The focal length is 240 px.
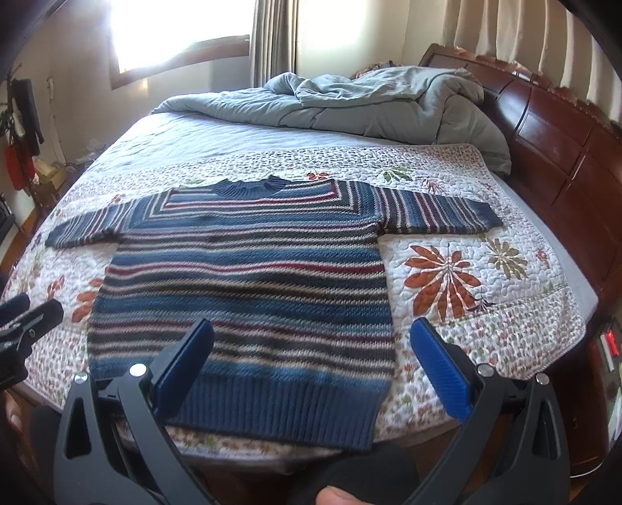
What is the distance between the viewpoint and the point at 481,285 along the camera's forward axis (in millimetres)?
364

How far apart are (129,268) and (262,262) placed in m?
0.261

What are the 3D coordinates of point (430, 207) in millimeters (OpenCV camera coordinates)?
(276, -112, 505)

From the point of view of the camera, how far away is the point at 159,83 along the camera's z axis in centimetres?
133.3

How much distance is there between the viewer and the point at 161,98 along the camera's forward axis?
56.47 inches

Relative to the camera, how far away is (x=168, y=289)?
0.320 meters

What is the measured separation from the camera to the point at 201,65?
1.353 m

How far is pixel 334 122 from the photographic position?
832mm

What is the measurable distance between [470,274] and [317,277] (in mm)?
296

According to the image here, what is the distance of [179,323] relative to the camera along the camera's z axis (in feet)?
0.958

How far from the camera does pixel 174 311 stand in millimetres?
301

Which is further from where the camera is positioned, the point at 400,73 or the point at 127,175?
the point at 400,73

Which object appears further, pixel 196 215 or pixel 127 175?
pixel 127 175

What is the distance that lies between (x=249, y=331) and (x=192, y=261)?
16.6 cm

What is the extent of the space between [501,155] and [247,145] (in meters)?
1.021

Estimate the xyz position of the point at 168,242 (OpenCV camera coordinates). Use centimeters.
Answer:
(-27.4, -2.3, 38.9)

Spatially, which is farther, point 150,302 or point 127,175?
point 127,175

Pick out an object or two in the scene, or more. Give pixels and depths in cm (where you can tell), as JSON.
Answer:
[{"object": "white quilt", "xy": [485, 280], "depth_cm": 37.1}, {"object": "dark wooden headboard", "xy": [551, 140]}, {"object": "grey duvet", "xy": [369, 104], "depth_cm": 75.9}]
